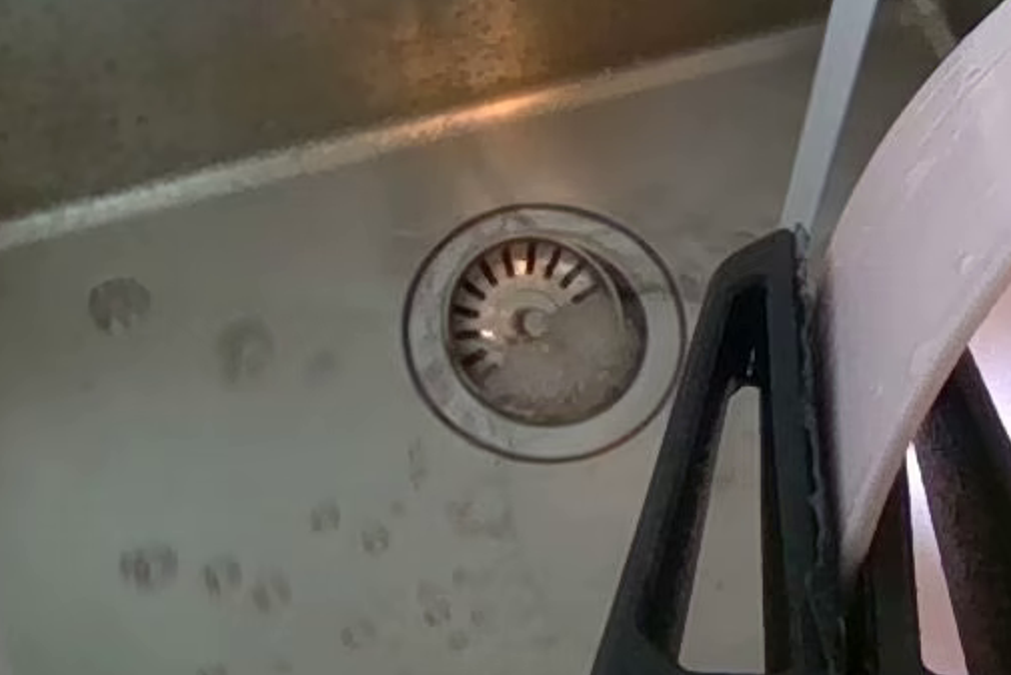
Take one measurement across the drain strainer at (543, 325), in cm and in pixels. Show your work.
True size: about 10.9 cm
Edge pixels: (543, 207), (543, 459)
Size in pixels = 459 - 207 = 252 px
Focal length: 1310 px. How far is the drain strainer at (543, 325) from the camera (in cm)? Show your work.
Distance = focal length * true size / size in pixels = 1310 * 10.9 / 252 = 56.7 cm
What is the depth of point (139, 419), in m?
0.50
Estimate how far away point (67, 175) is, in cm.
50.3
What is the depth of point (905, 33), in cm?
60.4
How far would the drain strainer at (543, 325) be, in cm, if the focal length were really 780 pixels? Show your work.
Distance = focal length * true size / size in pixels = 780 * 10.9 / 252 = 33.7 cm
